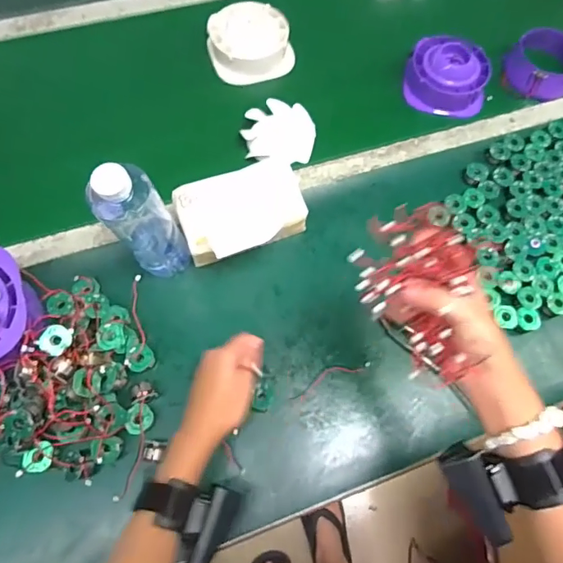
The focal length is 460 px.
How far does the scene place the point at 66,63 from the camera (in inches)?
35.10

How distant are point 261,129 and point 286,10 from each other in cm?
51.8

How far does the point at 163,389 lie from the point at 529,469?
1.350 ft

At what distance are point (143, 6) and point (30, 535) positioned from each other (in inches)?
32.26

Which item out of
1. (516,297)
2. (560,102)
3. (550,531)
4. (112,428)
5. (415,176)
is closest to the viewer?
(550,531)

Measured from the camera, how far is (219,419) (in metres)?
0.462

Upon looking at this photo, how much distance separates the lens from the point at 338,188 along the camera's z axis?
686mm

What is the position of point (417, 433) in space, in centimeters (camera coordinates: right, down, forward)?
(17.0, 18.6, 58.1)

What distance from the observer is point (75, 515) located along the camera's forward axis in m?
0.534

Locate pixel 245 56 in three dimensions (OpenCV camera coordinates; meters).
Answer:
(-0.058, -0.374, 0.737)

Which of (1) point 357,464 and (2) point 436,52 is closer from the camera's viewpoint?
(1) point 357,464

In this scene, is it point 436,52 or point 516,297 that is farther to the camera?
point 436,52

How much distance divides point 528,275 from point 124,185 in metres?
0.533

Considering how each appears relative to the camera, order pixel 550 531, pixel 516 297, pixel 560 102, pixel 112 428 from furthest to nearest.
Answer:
1. pixel 560 102
2. pixel 516 297
3. pixel 112 428
4. pixel 550 531

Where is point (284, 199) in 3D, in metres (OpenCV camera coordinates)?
(0.005, -0.110, 0.609)

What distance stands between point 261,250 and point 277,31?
0.386 m

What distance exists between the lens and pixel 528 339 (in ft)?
2.016

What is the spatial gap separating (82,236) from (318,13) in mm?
792

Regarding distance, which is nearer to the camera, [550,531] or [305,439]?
[550,531]

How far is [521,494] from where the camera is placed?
35.2 cm

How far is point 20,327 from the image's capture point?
527 mm

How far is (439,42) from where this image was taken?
2.405 feet

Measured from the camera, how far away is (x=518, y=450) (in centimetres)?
34.8
